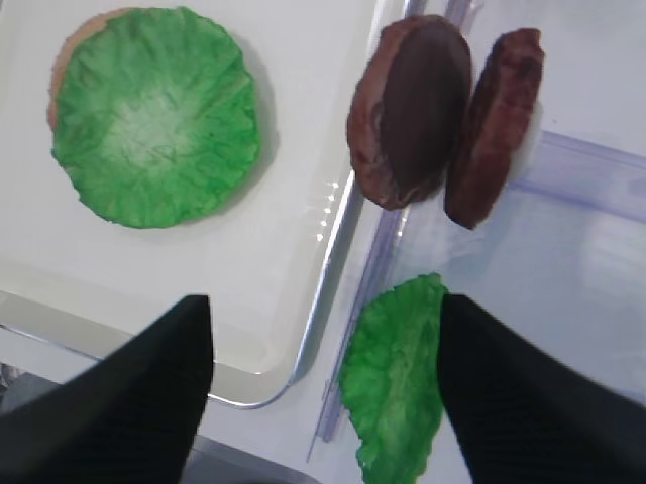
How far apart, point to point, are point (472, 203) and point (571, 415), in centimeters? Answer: 13.4 cm
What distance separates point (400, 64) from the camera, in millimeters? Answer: 189 mm
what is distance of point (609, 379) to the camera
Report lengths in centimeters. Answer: 27.2 cm
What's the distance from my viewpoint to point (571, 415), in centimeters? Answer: 6.8 cm
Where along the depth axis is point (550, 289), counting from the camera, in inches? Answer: 10.8 in
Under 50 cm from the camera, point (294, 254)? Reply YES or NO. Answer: YES
